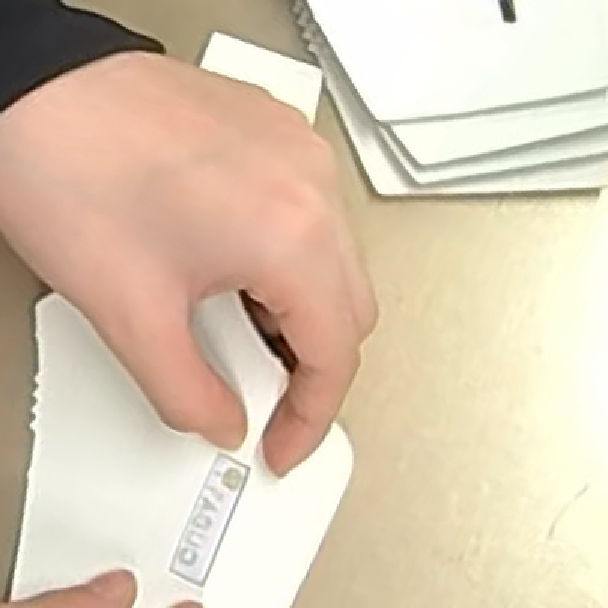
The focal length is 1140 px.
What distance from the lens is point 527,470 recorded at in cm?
31.3

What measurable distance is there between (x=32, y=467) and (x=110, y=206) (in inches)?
3.76

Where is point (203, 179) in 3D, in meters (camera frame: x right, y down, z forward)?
(-0.023, -0.029, 0.263)

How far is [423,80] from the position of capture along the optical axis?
32.2 centimetres

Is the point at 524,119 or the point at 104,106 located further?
the point at 524,119

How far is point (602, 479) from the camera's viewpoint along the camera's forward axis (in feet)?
1.020

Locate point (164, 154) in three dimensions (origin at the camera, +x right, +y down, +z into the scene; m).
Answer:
(-0.032, -0.034, 0.262)

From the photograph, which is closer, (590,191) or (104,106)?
(104,106)

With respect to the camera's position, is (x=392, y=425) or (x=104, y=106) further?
(x=392, y=425)

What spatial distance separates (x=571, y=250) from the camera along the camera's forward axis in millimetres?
325

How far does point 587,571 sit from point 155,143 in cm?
16.2

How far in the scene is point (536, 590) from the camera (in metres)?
0.308

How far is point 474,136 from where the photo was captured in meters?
0.319

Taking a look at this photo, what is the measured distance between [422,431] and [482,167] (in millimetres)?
77

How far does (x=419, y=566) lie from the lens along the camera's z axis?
1.026 ft

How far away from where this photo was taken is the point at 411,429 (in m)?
0.318

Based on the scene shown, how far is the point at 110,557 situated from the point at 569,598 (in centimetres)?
12.5

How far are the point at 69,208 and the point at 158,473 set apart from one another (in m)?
0.090

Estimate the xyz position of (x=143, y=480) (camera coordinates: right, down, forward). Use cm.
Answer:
(-4.4, 4.9, 32.0)

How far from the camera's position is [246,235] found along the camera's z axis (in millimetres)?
265

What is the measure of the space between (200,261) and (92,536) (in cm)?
9.4
